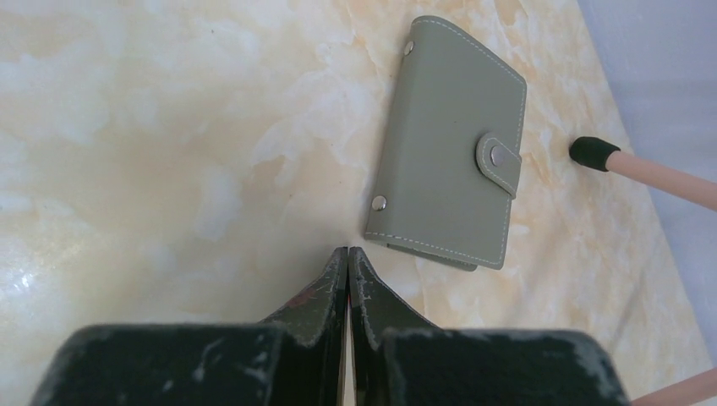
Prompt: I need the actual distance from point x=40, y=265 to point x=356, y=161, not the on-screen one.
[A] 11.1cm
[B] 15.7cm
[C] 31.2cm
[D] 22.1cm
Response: A

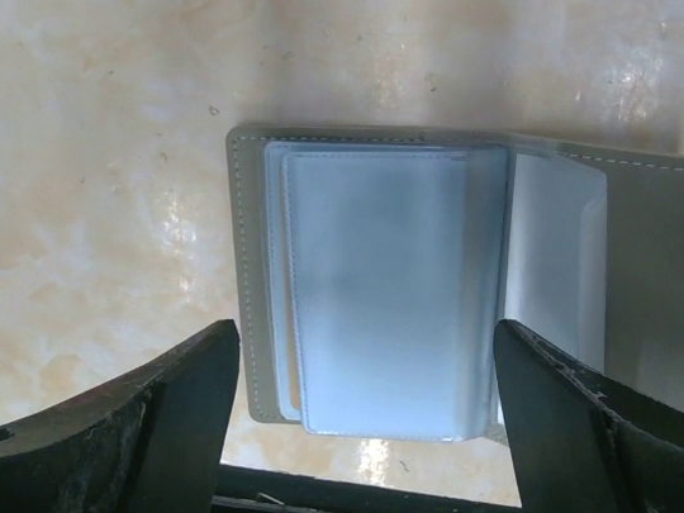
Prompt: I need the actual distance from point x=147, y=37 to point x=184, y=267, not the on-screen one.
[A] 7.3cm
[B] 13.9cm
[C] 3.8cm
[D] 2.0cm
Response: A

